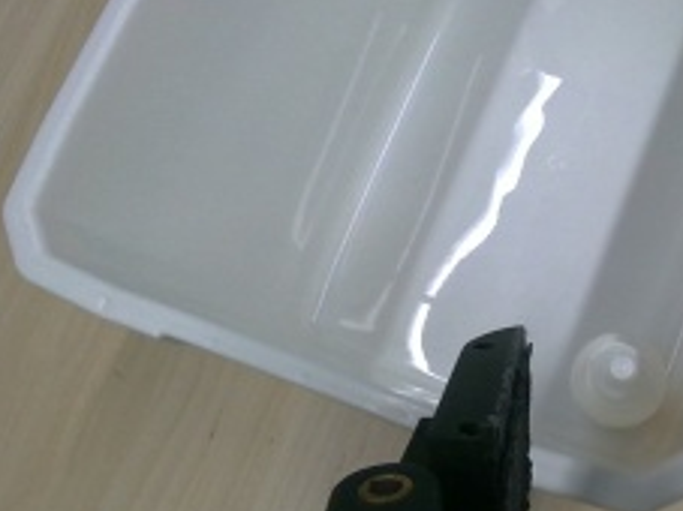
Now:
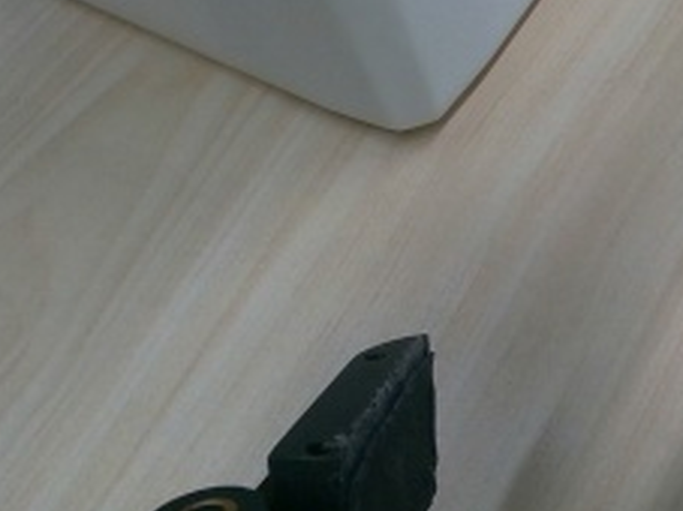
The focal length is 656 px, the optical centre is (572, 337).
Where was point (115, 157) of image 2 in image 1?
hidden
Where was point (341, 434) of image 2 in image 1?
on the gripper
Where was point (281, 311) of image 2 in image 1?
out of view
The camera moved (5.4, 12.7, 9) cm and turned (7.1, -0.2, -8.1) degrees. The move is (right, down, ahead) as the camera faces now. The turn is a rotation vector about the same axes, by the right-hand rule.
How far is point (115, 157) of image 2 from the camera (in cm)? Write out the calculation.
In image 1: hidden, so can't triangulate
Estimated depth ≈ 16.1 cm
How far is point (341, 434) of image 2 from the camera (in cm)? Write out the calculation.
In image 1: it moves with the camera, so can't triangulate
Estimated depth ≈ 7.1 cm
